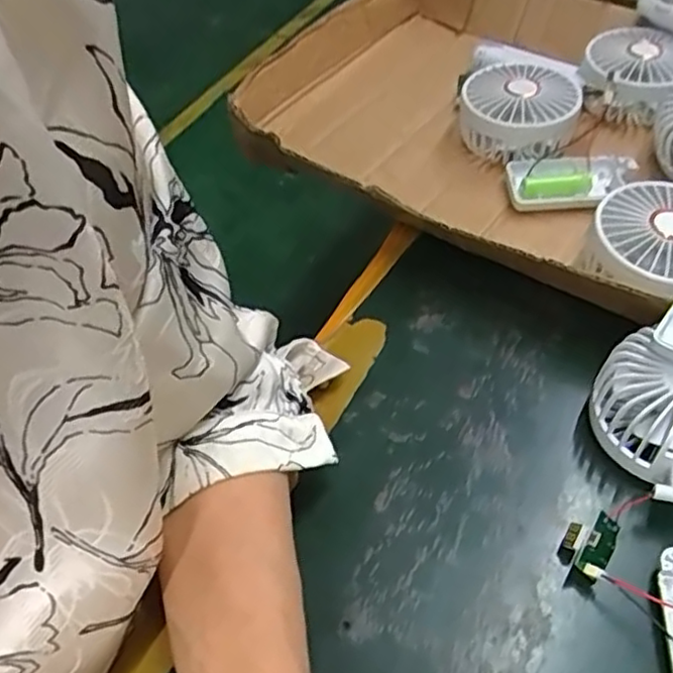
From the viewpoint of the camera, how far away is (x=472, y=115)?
507 millimetres

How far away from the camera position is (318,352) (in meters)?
0.403

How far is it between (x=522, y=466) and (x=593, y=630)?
89 mm

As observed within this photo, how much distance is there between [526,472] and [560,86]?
30.9 centimetres

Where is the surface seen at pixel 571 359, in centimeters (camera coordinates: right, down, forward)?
(14.5, 1.5, 40.3)

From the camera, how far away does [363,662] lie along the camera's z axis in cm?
29.0

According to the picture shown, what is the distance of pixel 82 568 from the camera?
0.736ft

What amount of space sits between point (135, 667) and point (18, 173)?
0.727ft

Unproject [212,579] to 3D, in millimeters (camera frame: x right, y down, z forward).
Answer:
(-48, 95, 253)

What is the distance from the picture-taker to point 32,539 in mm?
217

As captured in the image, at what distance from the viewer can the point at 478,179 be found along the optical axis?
50.9cm

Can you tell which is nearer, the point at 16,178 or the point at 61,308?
the point at 16,178

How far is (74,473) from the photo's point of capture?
21.9 cm

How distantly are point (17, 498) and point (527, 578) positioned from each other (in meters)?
0.227

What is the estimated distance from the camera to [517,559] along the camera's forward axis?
31.6cm

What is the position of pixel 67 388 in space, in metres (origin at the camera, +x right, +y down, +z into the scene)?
(-0.083, 0.017, 0.209)

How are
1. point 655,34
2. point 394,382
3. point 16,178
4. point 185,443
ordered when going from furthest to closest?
1. point 655,34
2. point 394,382
3. point 185,443
4. point 16,178

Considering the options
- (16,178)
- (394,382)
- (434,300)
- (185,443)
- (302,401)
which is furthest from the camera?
(434,300)

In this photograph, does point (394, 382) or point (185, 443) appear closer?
point (185, 443)

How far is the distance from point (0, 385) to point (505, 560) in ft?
0.777

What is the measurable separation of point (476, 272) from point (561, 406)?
0.120 metres

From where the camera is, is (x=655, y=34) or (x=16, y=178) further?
(x=655, y=34)

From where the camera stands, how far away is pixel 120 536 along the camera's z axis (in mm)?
229
